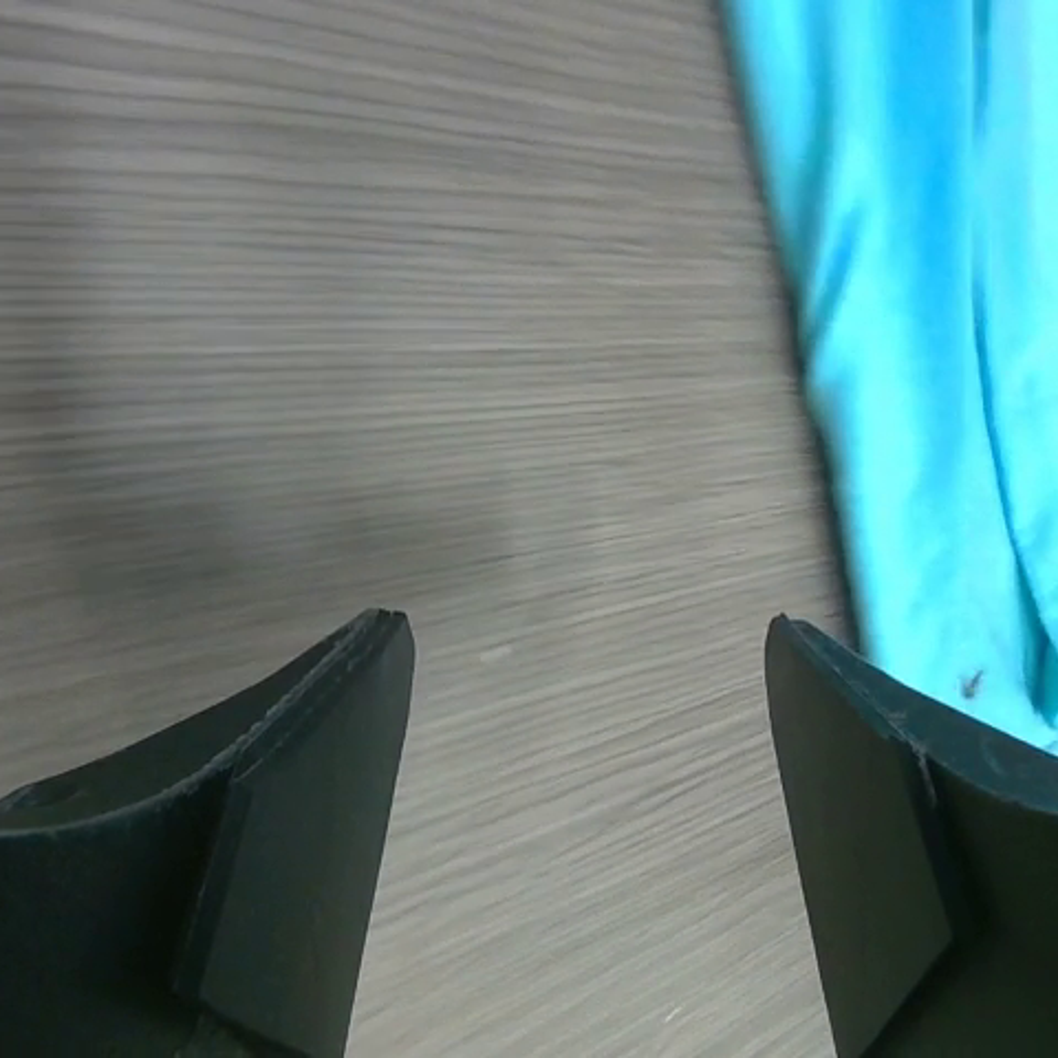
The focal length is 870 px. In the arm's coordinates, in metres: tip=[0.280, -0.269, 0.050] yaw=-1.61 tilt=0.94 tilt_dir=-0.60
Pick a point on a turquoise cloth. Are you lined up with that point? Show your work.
Turquoise cloth: pixel (948, 153)
Going straight down, the gripper lands at: (481, 603)
Error right in the image ≈ 0.129 m
Error up in the image ≈ 0.108 m
Image right, in the arm's axes = (cos(yaw), sin(yaw)) = (cos(-1.61), sin(-1.61)) = (-0.039, -0.999)
Image up, in the arm's axes = (-sin(yaw), cos(yaw)) = (0.999, -0.039)
Move = error right × image right + error up × image up = 0.129 × (-0.039, -0.999) + 0.108 × (0.999, -0.039) = (0.103, -0.133) m
Target = tip + move = (0.280, -0.269) + (0.103, -0.133) = (0.383, -0.402) m
Length of the move = √(0.103² + (-0.133)²) = 0.168 m
Lined up (within 0.02 m)? 0.168 ≥ 0.02, so no
